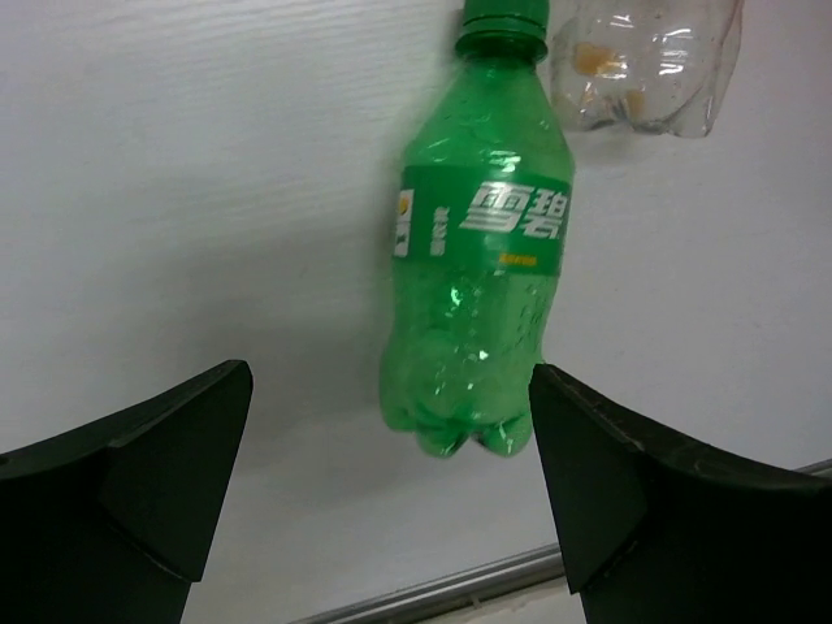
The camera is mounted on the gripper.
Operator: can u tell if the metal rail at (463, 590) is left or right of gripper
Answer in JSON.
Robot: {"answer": "right"}
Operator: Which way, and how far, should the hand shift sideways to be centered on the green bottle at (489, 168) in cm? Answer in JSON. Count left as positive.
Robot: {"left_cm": -3.0}
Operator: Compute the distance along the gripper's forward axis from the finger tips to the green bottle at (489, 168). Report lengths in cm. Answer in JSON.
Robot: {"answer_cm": 5.1}
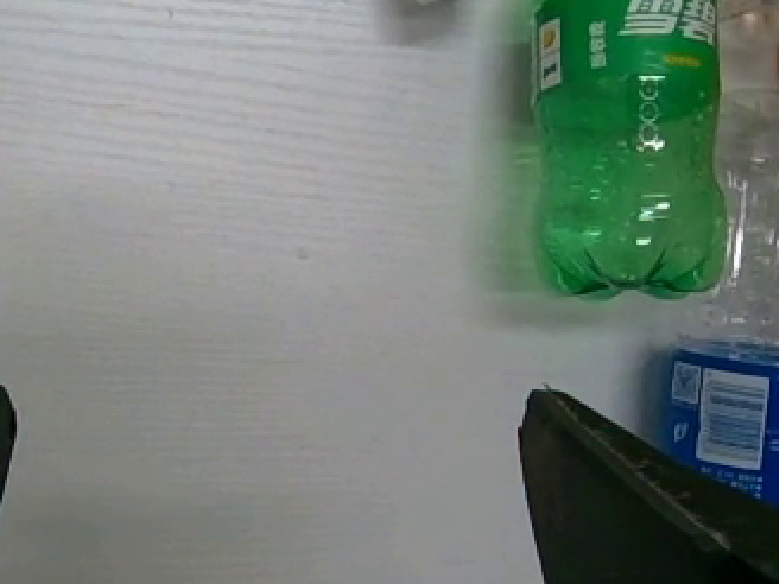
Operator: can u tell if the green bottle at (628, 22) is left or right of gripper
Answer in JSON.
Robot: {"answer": "right"}
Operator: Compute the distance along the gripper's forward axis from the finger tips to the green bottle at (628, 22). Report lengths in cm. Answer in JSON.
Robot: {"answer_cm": 17.1}
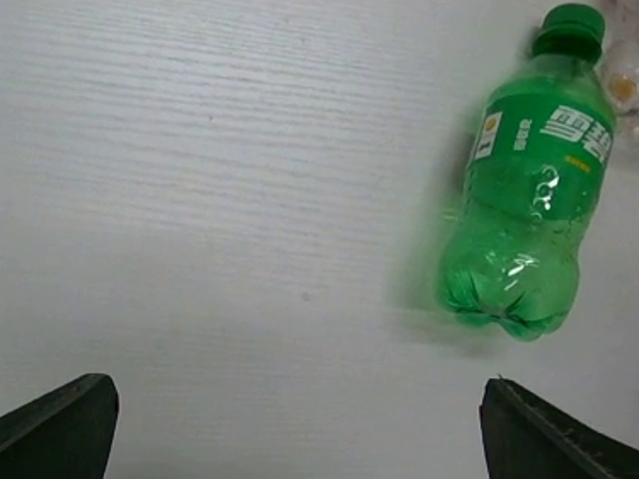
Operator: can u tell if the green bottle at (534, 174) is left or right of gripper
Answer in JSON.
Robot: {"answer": "right"}
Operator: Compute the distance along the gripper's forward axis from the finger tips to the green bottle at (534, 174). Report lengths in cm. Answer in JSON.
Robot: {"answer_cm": 14.4}
